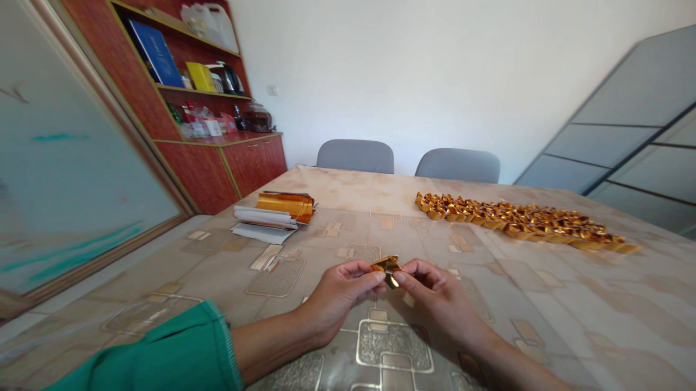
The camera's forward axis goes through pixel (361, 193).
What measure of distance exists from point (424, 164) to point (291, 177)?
62.9cm

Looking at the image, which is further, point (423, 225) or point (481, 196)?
point (481, 196)

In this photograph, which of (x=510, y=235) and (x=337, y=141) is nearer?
(x=510, y=235)

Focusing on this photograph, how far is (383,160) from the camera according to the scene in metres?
0.88

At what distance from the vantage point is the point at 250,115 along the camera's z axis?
59.12 inches

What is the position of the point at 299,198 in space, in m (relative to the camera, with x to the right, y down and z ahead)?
(-0.164, 0.019, 0.452)

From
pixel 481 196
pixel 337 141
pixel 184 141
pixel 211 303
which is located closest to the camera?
pixel 211 303

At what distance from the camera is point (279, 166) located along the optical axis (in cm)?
180.0

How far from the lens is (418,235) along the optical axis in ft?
1.34

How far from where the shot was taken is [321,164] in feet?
2.77

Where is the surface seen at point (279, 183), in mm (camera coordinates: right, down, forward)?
(-299, -50, 627)

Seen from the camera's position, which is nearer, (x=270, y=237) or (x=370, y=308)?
(x=370, y=308)

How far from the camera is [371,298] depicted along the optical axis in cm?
25.9

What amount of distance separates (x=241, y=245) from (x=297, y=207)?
0.15 meters

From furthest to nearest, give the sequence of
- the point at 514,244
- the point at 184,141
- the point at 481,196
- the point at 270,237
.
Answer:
the point at 184,141 > the point at 481,196 > the point at 514,244 > the point at 270,237

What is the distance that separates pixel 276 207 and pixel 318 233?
0.483 ft

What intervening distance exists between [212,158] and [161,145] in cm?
34.5

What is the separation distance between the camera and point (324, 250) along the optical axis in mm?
343

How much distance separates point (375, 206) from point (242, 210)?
33.4 cm

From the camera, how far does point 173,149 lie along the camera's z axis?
1.08m

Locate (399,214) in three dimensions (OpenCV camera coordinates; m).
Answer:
(0.111, 0.081, 0.494)

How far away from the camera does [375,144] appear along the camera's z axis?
848mm

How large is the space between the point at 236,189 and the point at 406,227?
1336mm
